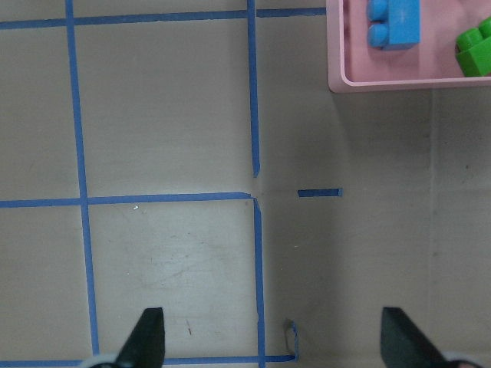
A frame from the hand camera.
Operator: fingertips—the blue brick distance (inches)?
Robot: 15.9
